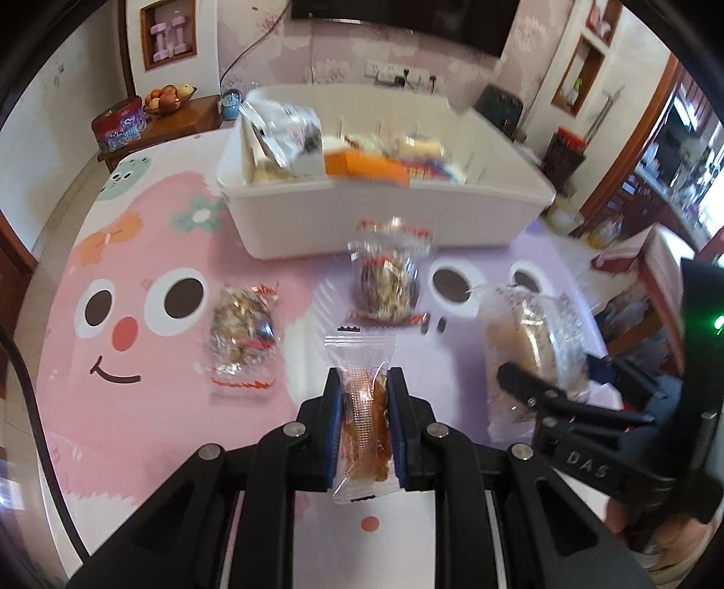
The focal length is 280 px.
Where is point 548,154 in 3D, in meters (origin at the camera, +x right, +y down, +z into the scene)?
(1.167, -0.948, 1.236)

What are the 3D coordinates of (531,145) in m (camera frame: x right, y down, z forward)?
(1.130, -1.070, 1.356)

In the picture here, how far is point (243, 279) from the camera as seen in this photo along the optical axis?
22.6 cm

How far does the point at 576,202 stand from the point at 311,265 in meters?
2.051

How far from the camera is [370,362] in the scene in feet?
0.397

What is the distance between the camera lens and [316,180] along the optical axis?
16.6 cm

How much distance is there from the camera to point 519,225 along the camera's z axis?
251mm

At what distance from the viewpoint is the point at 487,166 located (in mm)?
313

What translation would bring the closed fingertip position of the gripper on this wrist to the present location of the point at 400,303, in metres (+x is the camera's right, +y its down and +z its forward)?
(0.030, -0.038, 0.076)

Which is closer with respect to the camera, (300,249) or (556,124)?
(300,249)

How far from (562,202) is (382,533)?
1.993m

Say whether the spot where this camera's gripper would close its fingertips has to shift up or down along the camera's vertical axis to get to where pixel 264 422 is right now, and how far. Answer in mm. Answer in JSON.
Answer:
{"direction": "down", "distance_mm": 45}

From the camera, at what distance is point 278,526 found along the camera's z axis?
0.041m

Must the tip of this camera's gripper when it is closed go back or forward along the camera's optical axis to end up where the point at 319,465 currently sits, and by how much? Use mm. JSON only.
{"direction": "back", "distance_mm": 65}

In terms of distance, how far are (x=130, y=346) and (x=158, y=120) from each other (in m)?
1.197

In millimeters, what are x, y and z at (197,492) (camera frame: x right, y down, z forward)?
(-39, 44, 47)

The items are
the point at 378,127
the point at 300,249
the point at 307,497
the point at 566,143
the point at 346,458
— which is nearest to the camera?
the point at 346,458

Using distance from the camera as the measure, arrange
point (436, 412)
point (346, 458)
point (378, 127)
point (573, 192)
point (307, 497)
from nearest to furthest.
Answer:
1. point (346, 458)
2. point (307, 497)
3. point (436, 412)
4. point (378, 127)
5. point (573, 192)

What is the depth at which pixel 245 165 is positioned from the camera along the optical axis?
238mm

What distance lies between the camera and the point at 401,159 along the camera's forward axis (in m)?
0.312

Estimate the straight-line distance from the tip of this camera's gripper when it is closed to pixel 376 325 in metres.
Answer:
0.093

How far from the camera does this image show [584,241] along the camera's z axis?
1539 millimetres

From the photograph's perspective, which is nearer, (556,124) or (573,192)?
(556,124)

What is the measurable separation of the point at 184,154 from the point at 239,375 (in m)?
0.361

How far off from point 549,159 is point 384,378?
6.131 ft

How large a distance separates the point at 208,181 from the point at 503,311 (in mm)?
349

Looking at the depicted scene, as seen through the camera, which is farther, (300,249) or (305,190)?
(300,249)
